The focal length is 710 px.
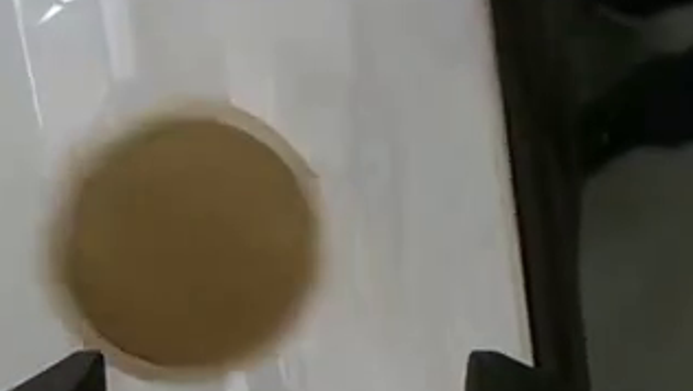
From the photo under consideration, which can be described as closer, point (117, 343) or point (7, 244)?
point (117, 343)

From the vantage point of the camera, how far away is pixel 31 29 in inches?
9.39

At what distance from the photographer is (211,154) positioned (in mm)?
144

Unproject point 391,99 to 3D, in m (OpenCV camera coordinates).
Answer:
(0.015, -0.035, 0.276)

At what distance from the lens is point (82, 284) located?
0.14 metres

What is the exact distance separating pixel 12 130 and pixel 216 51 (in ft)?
0.25

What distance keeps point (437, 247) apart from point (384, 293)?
27 millimetres

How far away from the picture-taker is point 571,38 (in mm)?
293

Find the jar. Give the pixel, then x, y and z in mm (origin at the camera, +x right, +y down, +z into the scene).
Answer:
(189, 244), at (-32, 10, 143)

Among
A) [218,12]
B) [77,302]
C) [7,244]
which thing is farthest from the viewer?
[218,12]

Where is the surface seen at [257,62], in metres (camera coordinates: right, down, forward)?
(-0.033, -0.048, 0.261)

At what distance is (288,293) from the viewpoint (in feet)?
0.48

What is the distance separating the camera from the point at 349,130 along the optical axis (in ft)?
0.89

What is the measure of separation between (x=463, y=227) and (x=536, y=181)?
0.112ft

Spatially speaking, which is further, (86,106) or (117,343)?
(86,106)

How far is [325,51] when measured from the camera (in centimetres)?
26.9

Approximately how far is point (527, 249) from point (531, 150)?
3.8 centimetres

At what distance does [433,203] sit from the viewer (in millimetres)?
280
